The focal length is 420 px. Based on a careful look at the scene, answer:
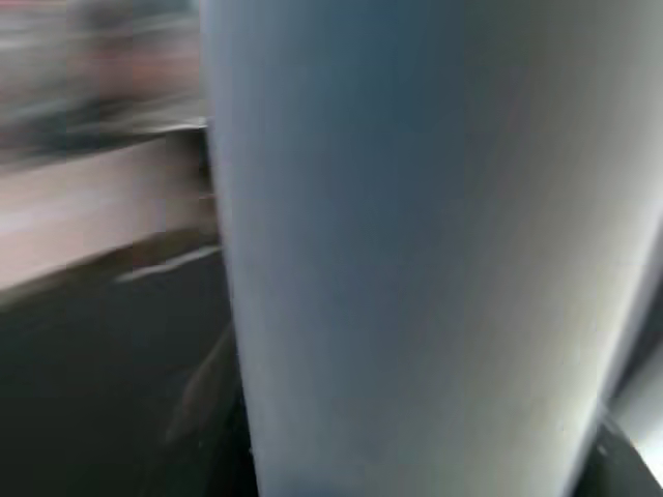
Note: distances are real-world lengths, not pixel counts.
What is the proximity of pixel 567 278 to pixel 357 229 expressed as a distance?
0.028 m

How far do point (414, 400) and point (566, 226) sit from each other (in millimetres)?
31

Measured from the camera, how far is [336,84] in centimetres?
4.5

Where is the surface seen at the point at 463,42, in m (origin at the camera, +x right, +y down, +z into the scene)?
(0.013, -0.020, 0.042)

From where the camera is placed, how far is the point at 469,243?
1.96 inches

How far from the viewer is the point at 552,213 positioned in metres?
0.049

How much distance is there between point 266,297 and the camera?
62mm

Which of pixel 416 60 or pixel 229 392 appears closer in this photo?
pixel 416 60

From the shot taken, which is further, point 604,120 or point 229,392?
point 229,392

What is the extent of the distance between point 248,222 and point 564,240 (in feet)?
0.137

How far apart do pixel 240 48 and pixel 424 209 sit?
29mm

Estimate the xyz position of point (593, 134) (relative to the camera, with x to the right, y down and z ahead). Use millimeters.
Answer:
(28, -12, 45)

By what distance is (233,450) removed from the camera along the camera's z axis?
0.208 feet

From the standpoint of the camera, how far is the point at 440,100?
0.044 meters

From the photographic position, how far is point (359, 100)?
4.5 cm

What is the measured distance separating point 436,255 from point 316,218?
0.015 m

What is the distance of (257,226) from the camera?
0.060 metres

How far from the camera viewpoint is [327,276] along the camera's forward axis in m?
0.055

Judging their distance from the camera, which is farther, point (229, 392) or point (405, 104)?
point (229, 392)

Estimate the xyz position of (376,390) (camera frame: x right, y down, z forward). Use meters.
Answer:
(0.006, 0.021, 0.060)

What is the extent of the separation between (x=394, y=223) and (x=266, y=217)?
0.059 ft
